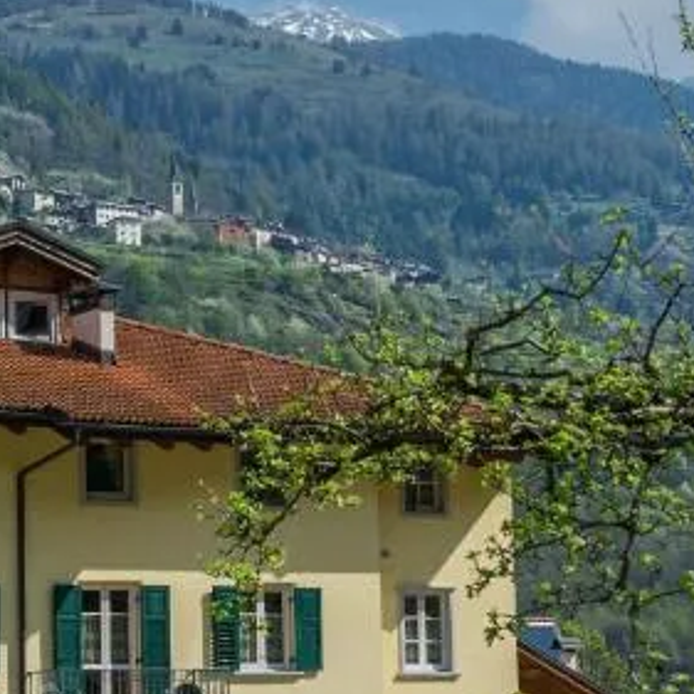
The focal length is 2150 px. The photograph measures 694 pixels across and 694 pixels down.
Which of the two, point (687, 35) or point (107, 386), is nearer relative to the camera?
point (687, 35)

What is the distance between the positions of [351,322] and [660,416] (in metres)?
3.76

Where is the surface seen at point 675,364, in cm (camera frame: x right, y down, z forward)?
(208, 11, 1374)

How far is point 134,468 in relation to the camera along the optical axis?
35849 millimetres

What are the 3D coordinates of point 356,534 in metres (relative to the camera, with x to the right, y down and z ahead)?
(0.17, 3.29, 37.63)

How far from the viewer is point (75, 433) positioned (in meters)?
34.4

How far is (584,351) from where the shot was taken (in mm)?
13809

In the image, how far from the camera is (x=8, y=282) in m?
37.4

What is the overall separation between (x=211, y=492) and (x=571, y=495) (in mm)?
21433

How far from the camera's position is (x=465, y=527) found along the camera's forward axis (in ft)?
130

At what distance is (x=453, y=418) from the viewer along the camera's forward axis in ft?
45.8

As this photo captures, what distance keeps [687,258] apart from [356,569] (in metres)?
22.9

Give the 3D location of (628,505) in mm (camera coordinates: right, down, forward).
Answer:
(1850, 1041, 14242)

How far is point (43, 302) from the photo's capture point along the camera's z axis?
3768 cm

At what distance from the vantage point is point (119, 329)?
3981 centimetres

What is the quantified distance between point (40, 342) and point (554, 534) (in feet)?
80.0

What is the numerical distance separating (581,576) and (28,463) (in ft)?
65.0

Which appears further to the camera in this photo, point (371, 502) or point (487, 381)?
point (371, 502)

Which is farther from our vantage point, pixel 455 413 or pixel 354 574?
pixel 354 574

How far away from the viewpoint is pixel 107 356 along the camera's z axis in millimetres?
37488

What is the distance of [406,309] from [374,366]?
1.19 meters
